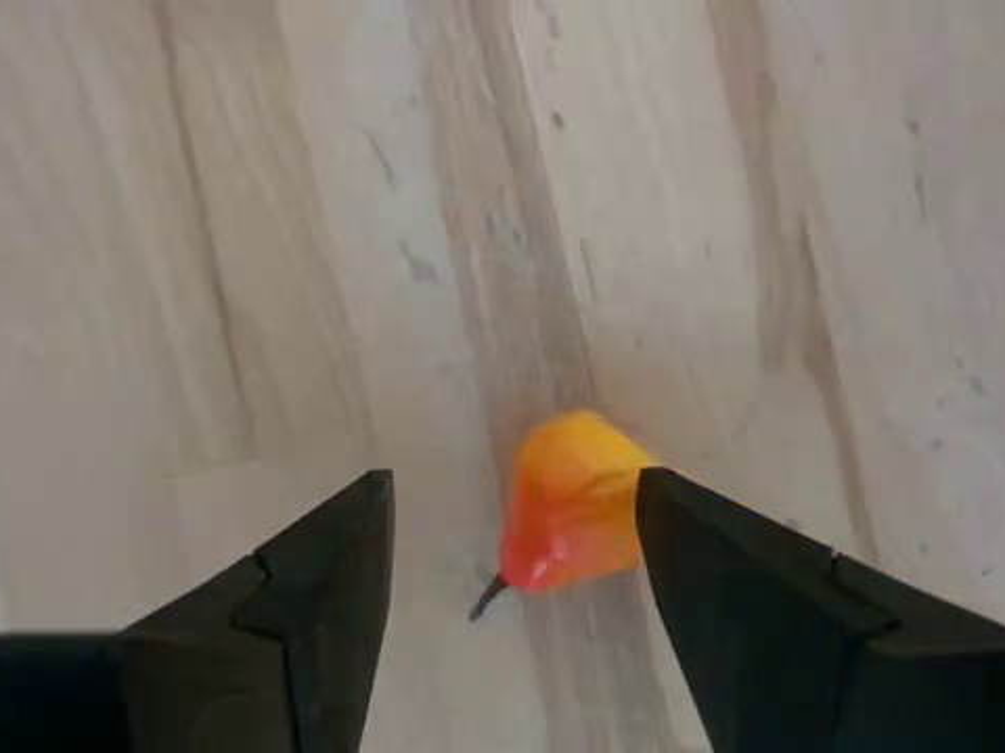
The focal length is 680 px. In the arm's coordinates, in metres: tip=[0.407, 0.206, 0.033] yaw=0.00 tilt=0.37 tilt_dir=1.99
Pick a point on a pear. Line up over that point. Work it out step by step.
Pear: at (572, 503)
Where the gripper would land: (519, 478)
Gap right in the image ≈ 0.010 m
Gap up in the image ≈ -0.004 m
Image right, in the arm's axes = (cos(yaw), sin(yaw)) = (cos(0.00), sin(0.00)) = (1.000, 0.000)
Image up, in the arm's axes = (-sin(yaw), cos(yaw)) = (0.000, 1.000)
Move = gap right · image right + gap up · image up = 0.010 · (1.000, 0.000) + (-0.004) · (0.000, 1.000) = (0.010, -0.004) m
New position = tip + move = (0.407, 0.206) + (0.010, -0.004) = (0.417, 0.202) m
Length of the move = √(0.010² + (-0.004)²) = 0.011 m
Lined up before moving (within 0.02 m)? 0.011 < 0.02, so yes
